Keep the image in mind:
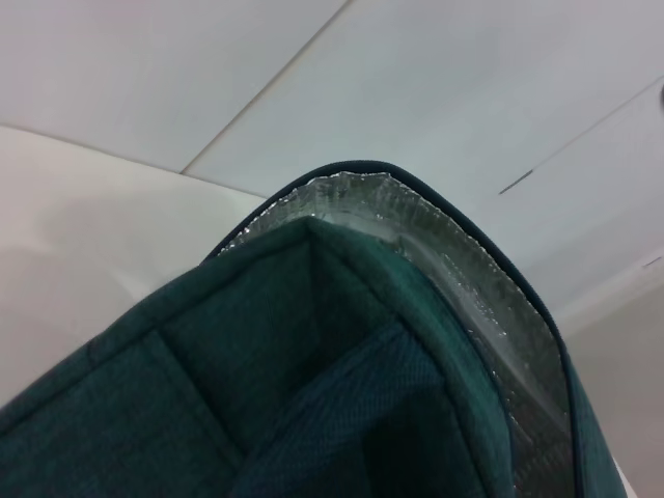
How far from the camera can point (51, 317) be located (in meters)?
0.31

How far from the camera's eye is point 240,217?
0.49 meters

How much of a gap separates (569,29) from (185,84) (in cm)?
29.5

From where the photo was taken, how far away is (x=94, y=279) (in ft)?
1.14

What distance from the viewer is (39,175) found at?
0.36m

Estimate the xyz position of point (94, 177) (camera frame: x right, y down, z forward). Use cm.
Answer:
(-14.2, -4.6, 39.3)

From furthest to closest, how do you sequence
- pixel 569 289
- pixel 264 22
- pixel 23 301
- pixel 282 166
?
pixel 569 289
pixel 282 166
pixel 264 22
pixel 23 301

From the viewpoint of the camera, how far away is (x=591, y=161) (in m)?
0.72

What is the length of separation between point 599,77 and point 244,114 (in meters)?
0.33

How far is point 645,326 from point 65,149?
1.57m

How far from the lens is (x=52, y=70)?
33.9cm

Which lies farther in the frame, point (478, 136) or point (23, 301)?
point (478, 136)

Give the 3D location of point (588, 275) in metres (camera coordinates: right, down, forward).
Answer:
(0.491, 0.044, 1.188)

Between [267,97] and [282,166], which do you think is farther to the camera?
[282,166]

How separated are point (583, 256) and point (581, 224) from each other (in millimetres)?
175

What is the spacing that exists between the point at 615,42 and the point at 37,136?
44.6cm

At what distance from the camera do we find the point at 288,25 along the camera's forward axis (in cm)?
37.3

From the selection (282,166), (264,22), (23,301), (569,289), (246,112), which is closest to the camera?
(23,301)

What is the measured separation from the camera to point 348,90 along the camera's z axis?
0.45m

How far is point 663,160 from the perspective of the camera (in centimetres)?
80.8

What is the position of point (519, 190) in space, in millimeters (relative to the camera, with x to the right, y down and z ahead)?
(219, -70, 717)

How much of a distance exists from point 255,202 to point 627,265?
956 millimetres

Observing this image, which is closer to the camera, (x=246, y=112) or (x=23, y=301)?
(x=23, y=301)
